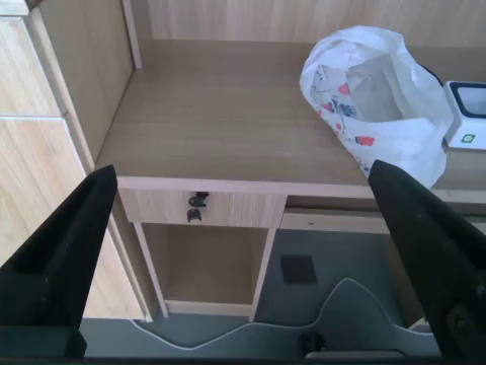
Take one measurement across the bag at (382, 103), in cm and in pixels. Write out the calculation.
True size ≈ 32.1 cm
Endpoints: (330, 35), (439, 176)
Size in the image = sqrt((439 - 330)^2 + (176 - 35)^2) = 178 px
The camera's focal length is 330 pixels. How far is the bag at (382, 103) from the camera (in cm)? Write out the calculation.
Distance = focal length * true size / size in the image = 330 * 32.1 / 178 = 59.5 cm
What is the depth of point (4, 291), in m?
0.075
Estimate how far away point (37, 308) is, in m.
0.075
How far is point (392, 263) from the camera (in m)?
1.113
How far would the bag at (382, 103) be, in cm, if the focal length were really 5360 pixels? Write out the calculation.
Distance = focal length * true size / size in the image = 5360 * 32.1 / 178 = 966.6 cm
